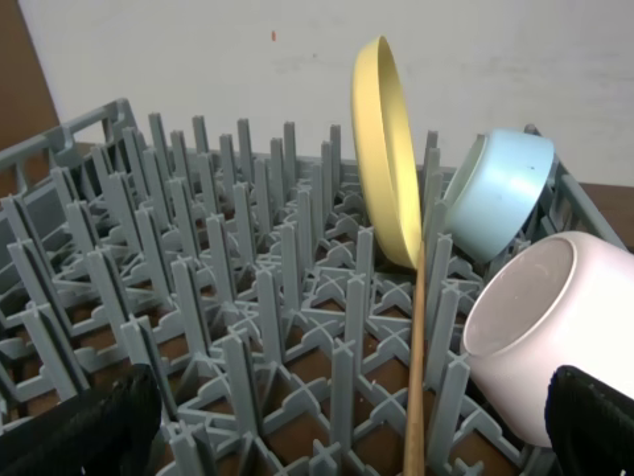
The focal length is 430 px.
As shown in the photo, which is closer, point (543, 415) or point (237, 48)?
point (543, 415)

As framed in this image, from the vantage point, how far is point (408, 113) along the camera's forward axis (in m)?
0.56

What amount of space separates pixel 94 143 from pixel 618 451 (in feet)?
1.88

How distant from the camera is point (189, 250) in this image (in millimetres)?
392

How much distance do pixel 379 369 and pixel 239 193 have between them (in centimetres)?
17.3

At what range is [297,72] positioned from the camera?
56.1 centimetres

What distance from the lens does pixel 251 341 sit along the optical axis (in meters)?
0.32

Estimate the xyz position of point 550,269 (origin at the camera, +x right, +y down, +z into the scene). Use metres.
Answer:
(0.122, 0.016, 0.215)

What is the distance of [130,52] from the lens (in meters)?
0.59

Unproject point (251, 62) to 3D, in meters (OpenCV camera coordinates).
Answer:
(-0.084, -0.228, 0.565)

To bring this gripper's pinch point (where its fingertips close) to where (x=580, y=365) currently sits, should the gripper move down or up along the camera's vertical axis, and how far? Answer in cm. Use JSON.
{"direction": "down", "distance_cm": 2.3}

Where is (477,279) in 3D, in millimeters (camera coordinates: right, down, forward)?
(144, 37, 375)

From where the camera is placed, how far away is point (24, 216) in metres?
0.34

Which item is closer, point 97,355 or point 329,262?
point 97,355

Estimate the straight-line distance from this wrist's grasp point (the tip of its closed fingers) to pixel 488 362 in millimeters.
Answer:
150

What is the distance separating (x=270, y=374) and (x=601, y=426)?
0.24 m

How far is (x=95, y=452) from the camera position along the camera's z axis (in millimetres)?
76

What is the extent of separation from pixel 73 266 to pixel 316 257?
0.21 metres

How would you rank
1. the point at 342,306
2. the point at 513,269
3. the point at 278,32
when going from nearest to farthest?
the point at 513,269 < the point at 342,306 < the point at 278,32

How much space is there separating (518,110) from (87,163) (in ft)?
1.69

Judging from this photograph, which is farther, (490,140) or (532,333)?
(490,140)

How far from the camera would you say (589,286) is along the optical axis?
18.9 centimetres

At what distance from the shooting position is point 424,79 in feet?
1.76

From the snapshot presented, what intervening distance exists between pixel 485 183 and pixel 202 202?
0.30m

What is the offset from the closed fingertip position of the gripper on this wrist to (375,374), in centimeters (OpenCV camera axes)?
(3.5, 6.1, 20.1)

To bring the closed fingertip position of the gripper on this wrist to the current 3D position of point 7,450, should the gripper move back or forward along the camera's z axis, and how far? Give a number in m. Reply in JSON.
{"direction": "back", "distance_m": 0.033}

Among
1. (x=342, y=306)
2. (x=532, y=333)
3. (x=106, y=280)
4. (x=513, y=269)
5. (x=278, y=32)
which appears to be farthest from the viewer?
(x=278, y=32)
